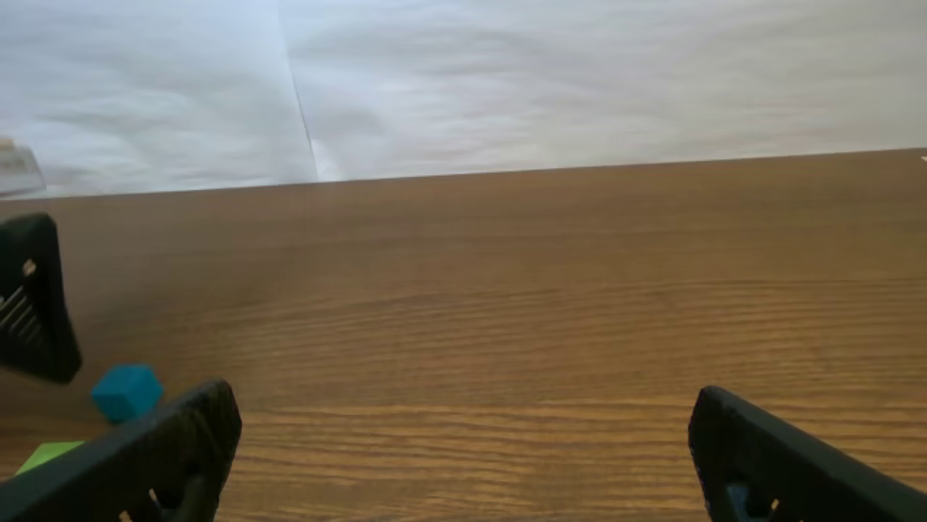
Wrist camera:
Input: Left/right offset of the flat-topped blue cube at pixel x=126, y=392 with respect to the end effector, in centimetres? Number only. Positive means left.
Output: +23.1
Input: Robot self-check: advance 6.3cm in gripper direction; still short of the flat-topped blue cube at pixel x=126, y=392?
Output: yep
